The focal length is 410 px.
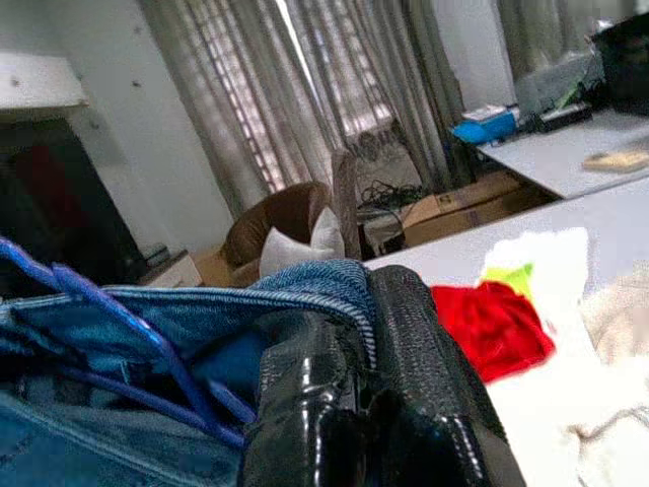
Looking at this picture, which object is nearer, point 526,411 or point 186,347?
point 186,347

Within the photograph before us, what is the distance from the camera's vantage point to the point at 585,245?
597 millimetres

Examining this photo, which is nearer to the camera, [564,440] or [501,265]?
[564,440]

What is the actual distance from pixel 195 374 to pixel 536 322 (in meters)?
0.38

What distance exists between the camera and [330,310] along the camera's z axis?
0.242 ft

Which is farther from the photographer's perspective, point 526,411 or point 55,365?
point 526,411

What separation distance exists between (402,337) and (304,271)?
2.8 cm

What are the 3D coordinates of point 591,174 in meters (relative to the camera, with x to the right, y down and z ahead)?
(0.569, -0.136, 0.859)

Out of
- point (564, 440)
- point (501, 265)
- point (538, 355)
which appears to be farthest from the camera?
point (501, 265)

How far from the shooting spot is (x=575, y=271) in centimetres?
53.7

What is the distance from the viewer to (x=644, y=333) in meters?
0.34

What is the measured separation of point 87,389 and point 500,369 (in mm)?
340

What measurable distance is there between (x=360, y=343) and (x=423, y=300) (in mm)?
16

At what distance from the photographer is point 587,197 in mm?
764

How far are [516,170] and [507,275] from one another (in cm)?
64.4

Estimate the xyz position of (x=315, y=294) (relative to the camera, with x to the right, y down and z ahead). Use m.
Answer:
(-0.002, 0.011, 0.078)

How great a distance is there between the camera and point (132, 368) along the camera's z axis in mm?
126

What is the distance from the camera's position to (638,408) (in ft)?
0.85

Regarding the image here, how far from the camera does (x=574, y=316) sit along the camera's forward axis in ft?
1.38

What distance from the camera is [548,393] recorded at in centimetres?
31.1

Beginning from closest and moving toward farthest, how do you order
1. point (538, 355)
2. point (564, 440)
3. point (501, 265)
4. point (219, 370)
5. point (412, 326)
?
point (412, 326), point (219, 370), point (564, 440), point (538, 355), point (501, 265)

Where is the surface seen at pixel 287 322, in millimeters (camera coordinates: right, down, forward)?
(-7, 16, 78)

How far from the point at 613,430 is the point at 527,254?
385mm
